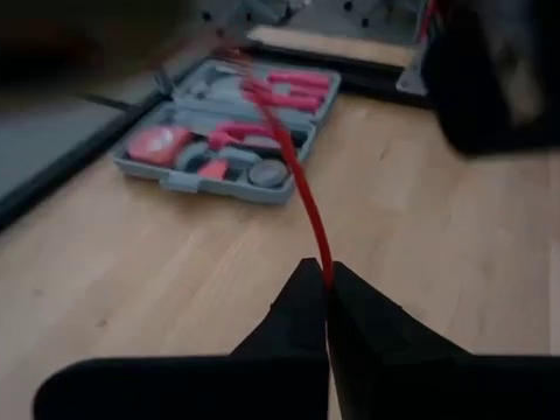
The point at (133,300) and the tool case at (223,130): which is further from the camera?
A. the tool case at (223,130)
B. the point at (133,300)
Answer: A
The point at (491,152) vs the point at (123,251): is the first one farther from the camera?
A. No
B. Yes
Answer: A
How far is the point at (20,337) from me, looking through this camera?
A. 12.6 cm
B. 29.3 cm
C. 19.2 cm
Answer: B
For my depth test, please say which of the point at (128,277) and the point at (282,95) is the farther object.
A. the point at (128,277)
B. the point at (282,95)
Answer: B
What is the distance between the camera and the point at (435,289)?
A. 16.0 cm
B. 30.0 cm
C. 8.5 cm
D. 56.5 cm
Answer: B
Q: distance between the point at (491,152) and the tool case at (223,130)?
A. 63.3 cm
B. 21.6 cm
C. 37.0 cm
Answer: C
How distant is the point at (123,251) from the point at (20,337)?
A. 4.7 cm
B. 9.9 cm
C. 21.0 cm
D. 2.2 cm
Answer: B
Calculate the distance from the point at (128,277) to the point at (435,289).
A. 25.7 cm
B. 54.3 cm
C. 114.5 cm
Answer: A
